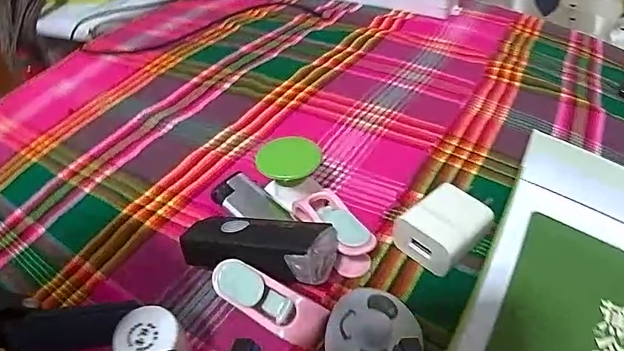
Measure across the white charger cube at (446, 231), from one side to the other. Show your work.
Real size ~ 3.4 cm
Edge pixels: (417, 202), (467, 252)
Size in the image = sqrt((467 - 417)**2 + (252 - 202)**2) = 71 px
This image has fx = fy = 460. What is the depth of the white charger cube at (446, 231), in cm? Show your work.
Distance = focal length * real size / size in the image = 460 * 3.4 / 71 = 22.0 cm
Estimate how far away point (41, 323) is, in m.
0.14
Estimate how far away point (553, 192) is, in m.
0.24
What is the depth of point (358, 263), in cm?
21.2
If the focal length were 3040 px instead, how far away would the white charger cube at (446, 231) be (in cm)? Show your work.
Distance = focal length * real size / size in the image = 3040 * 3.4 / 71 = 145.6 cm
